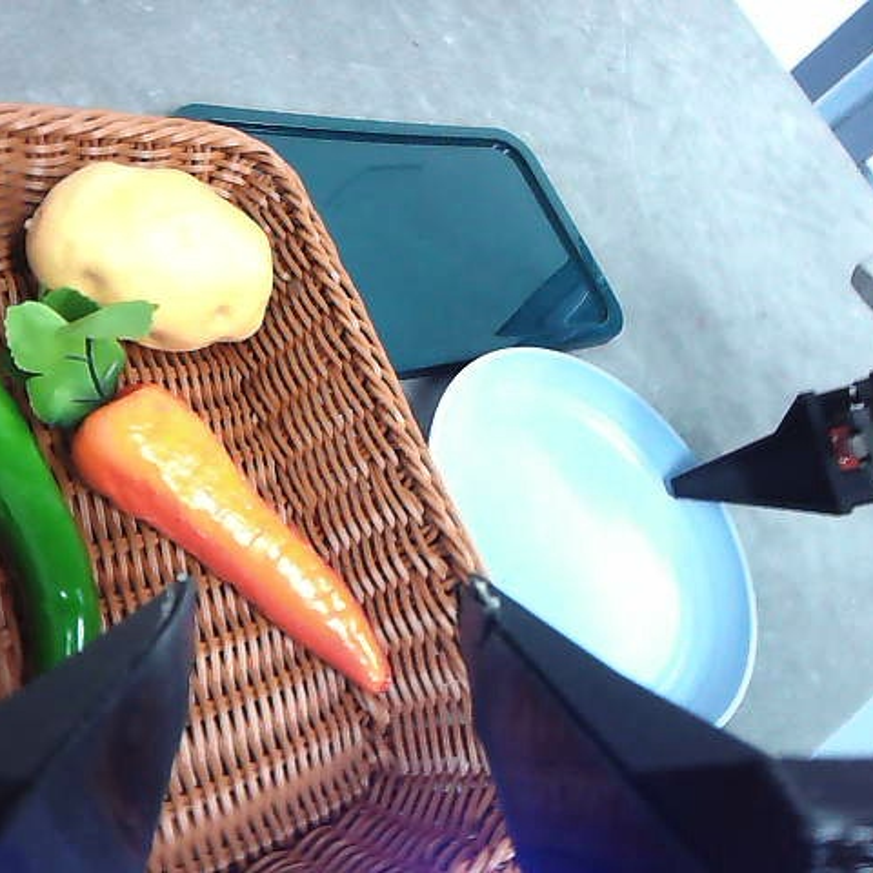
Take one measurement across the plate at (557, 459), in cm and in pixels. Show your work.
Physical size ≈ 19.4 cm
Edge pixels: (440, 401), (755, 623)
Apparent size = √((755 - 440)² + (623 - 401)²) = 385 px
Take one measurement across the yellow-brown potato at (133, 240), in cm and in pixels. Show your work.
Physical size ≈ 8.7 cm
Edge pixels: (50, 191), (262, 316)
Apparent size = √((262 - 50)² + (316 - 191)²) = 246 px
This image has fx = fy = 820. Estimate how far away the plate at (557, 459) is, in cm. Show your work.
Distance = focal length · physical size / apparent size = 820 · 19.4 / 385 = 41.3 cm
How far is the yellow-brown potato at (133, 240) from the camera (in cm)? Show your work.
Distance = focal length · physical size / apparent size = 820 · 8.7 / 246 = 29.0 cm
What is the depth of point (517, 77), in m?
0.618
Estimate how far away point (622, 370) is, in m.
0.508
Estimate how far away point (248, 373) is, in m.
0.349
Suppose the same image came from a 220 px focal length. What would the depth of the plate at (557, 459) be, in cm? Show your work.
Distance = focal length · physical size / apparent size = 220 · 19.4 / 385 = 11.1 cm
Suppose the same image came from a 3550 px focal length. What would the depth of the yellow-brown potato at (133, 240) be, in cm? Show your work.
Distance = focal length · physical size / apparent size = 3550 · 8.7 / 246 = 125.5 cm
